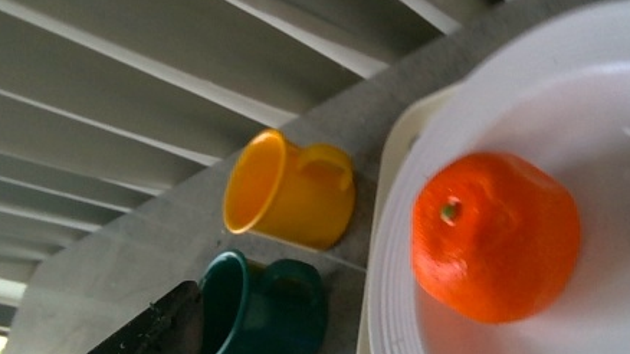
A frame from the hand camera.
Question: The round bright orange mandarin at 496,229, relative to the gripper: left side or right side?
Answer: right

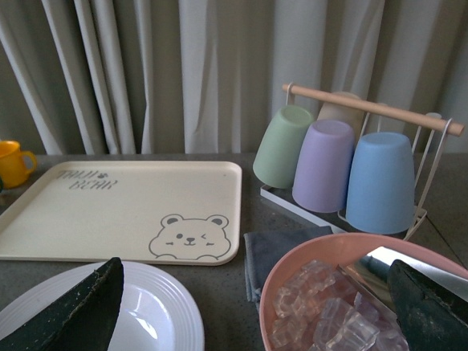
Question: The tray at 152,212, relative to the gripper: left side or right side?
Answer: left

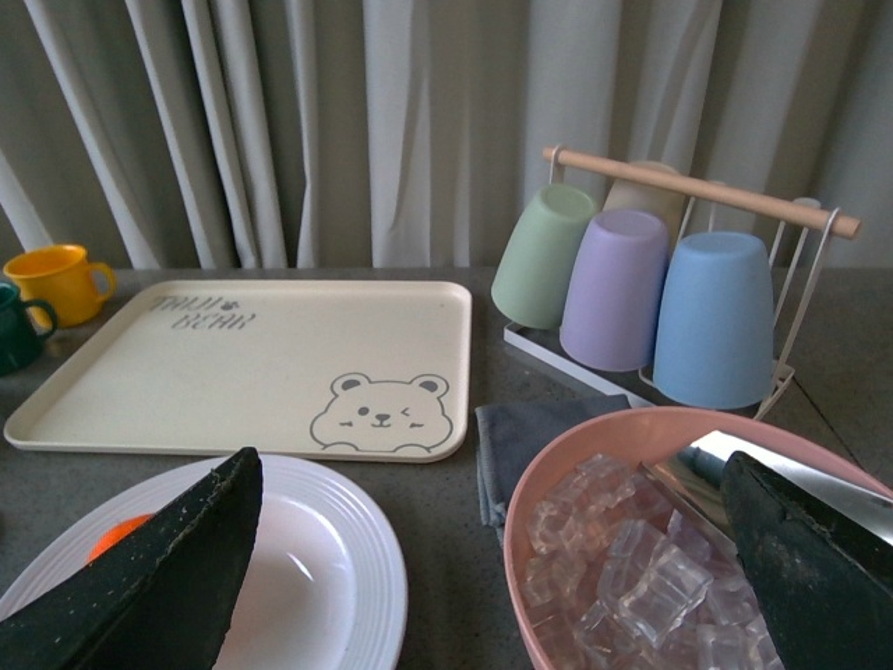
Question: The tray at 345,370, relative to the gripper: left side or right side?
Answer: left

